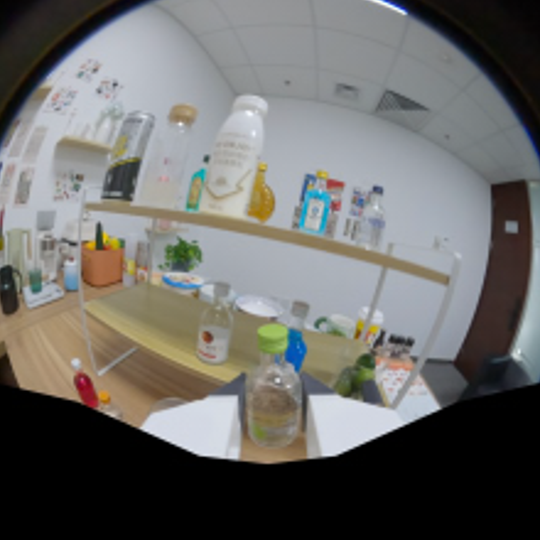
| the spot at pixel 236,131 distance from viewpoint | 0.18 m. |
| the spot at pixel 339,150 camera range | 1.79 m. |
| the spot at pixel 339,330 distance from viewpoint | 0.62 m. |
